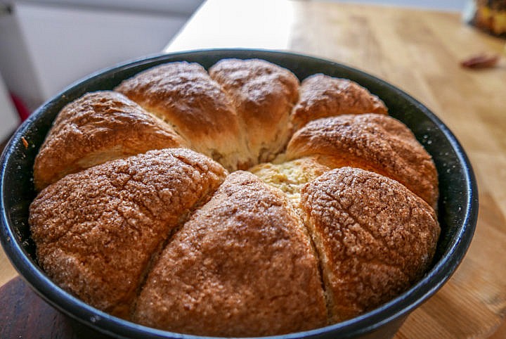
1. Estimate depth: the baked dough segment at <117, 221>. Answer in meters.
0.322 m
